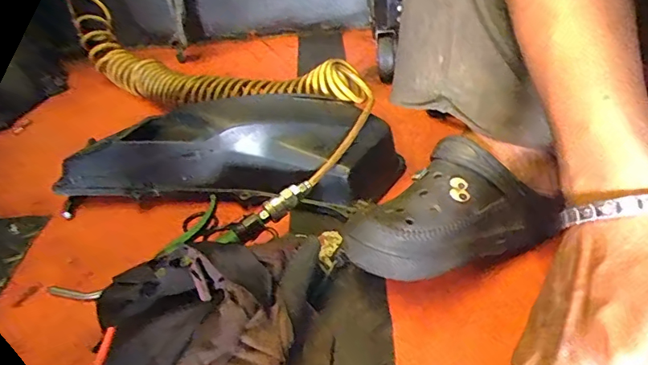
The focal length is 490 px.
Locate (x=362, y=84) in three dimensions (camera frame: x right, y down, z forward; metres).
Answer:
(0.051, -0.129, 0.643)

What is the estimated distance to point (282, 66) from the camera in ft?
3.646

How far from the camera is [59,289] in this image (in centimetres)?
49.4

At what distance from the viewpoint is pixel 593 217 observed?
0.254m

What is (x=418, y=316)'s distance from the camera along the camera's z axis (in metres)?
0.449

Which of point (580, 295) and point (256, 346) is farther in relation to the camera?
point (256, 346)

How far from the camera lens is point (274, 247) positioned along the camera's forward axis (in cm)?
45.4

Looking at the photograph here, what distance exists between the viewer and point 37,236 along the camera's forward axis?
57.0cm

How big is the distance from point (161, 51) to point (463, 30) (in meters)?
0.703

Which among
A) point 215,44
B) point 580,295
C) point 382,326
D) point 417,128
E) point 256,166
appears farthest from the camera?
point 215,44

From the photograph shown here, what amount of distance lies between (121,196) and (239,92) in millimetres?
243

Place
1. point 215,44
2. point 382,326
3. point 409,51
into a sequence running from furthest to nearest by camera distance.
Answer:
point 215,44, point 409,51, point 382,326

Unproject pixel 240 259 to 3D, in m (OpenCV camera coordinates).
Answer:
(-0.072, 0.066, 0.425)

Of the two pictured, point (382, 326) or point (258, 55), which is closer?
point (382, 326)

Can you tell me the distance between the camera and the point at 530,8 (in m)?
0.317

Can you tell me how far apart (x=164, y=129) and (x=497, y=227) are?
0.388 meters

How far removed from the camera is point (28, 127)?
75.3 centimetres

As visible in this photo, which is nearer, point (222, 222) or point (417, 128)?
point (222, 222)

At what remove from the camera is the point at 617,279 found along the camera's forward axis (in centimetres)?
23.4

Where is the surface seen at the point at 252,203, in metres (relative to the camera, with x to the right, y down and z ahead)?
(-0.086, 0.025, 0.586)

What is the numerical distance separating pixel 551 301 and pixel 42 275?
496mm

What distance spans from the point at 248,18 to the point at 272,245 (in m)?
0.758

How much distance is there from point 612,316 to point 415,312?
237 mm
